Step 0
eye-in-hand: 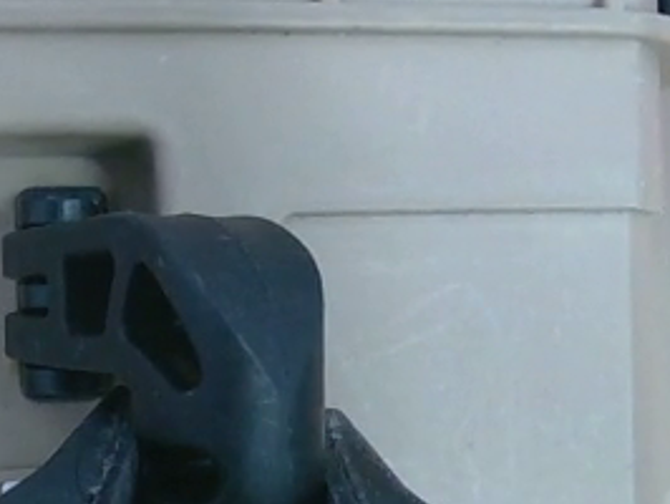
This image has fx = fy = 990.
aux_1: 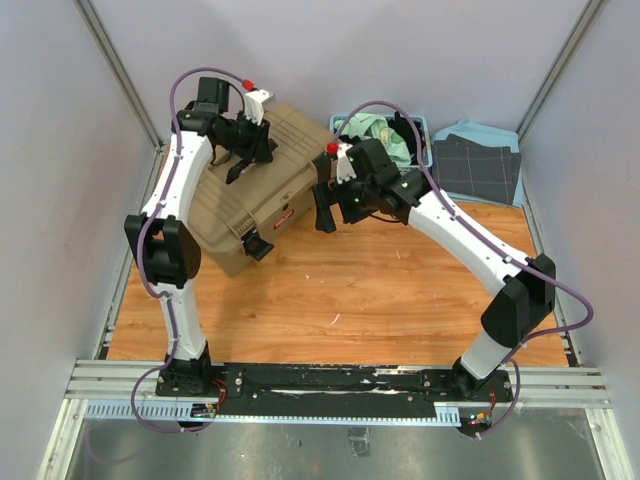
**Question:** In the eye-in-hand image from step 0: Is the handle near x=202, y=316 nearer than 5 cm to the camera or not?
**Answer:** No.

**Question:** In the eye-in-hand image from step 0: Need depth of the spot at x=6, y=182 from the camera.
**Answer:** 17.2 cm.

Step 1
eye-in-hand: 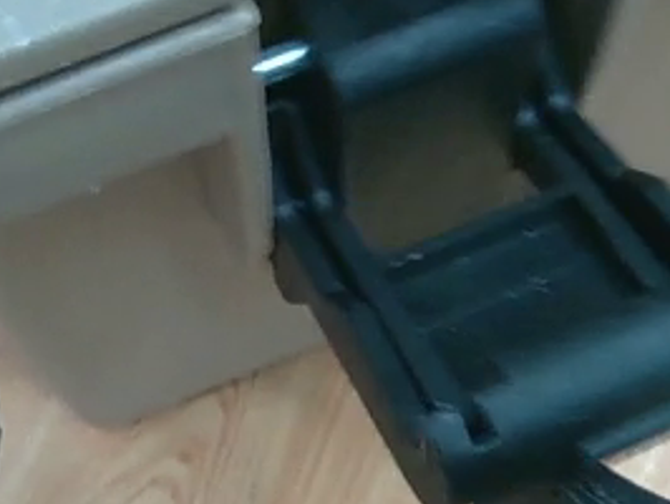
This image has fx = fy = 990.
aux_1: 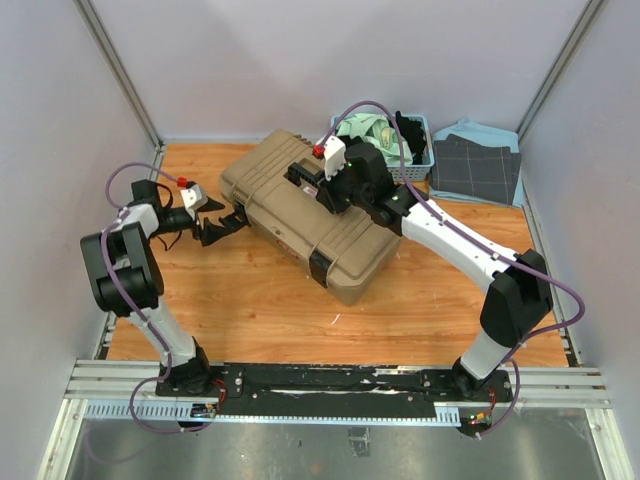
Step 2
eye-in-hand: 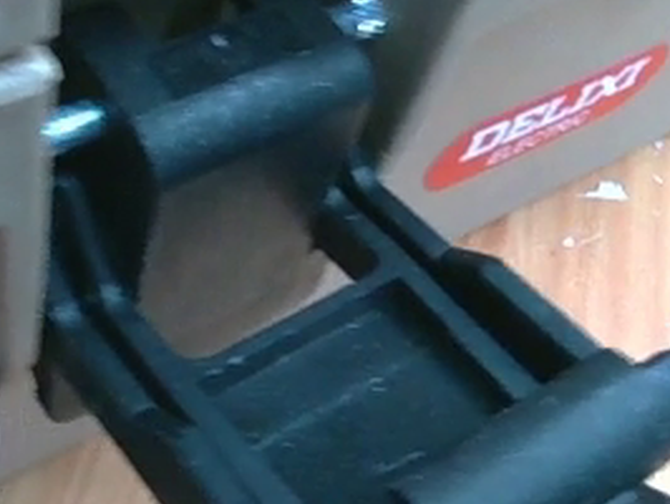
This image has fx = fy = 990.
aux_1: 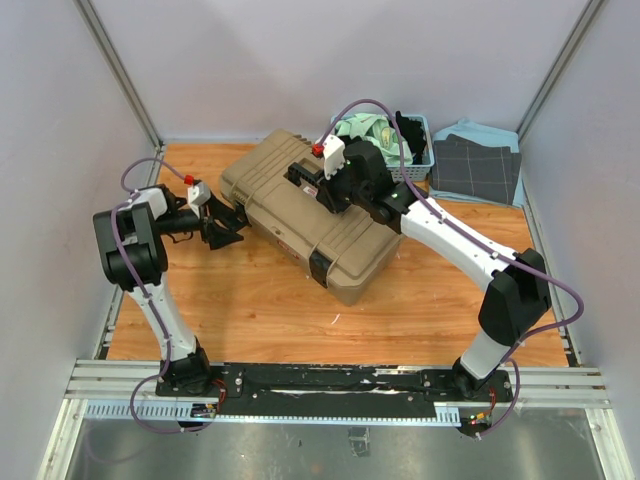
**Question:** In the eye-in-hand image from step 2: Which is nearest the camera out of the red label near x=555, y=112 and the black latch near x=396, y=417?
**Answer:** The black latch.

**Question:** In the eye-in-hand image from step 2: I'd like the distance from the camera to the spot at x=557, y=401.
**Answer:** 9.9 cm.

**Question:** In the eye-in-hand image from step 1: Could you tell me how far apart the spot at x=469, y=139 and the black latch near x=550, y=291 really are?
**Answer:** 2.7 cm.

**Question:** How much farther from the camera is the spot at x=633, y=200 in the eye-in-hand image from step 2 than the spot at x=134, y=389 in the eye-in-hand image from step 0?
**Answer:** 20.6 cm.

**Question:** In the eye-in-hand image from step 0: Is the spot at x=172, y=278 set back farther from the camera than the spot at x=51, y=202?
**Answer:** No.

